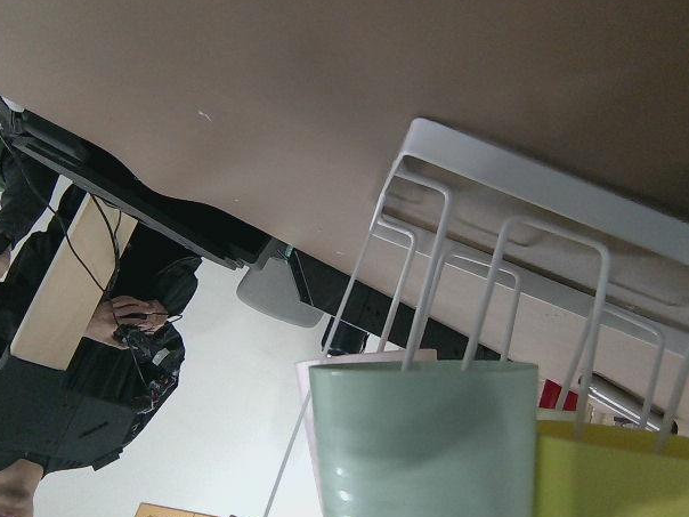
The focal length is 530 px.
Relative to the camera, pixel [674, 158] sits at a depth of 6 inches.
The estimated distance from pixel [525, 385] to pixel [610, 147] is 3 inches.
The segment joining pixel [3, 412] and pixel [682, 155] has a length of 42 inches.
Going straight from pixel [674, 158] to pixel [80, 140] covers 17 inches.
